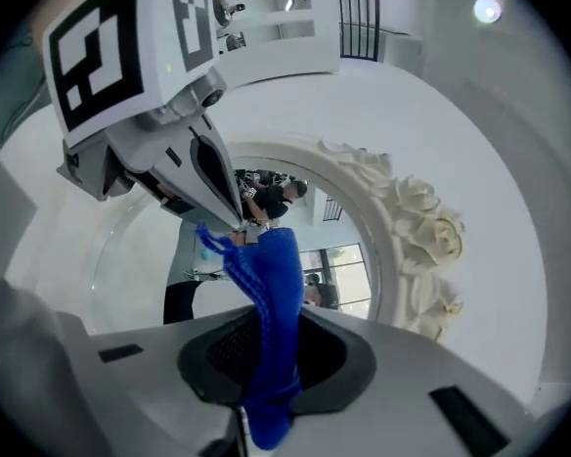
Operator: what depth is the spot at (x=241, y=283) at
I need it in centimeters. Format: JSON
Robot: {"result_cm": 9.2}
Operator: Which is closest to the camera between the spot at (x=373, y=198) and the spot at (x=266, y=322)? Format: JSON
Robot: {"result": "spot at (x=266, y=322)"}
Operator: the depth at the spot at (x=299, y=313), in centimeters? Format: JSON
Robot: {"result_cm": 8.3}
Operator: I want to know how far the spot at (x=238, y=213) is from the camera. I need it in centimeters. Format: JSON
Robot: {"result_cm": 14.4}
